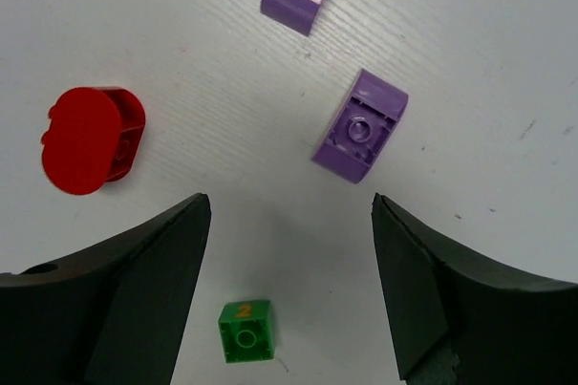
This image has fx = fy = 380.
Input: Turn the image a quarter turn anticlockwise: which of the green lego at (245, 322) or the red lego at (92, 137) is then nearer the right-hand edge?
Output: the green lego
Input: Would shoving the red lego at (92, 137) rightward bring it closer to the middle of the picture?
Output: yes
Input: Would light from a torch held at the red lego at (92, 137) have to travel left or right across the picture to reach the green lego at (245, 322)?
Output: right
